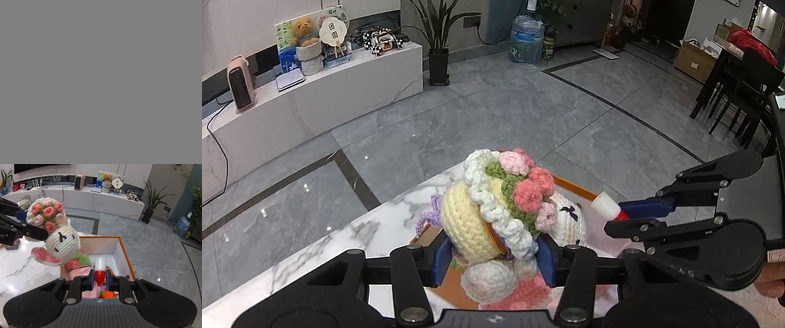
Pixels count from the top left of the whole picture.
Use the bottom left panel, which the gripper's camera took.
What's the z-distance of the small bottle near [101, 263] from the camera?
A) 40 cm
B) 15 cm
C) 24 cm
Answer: B)
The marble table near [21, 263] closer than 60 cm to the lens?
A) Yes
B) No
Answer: A)
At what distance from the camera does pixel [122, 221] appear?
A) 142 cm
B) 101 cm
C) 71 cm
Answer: A)
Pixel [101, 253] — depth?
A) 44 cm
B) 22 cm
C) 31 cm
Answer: A)
